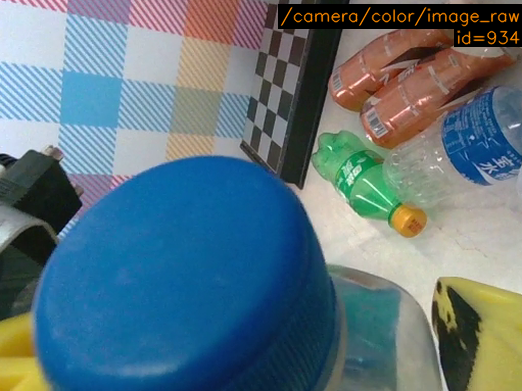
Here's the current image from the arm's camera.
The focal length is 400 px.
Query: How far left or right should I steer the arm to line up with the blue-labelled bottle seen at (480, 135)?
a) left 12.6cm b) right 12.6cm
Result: b)
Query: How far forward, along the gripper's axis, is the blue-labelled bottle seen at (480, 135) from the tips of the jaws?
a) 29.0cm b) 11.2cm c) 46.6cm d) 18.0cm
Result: d)
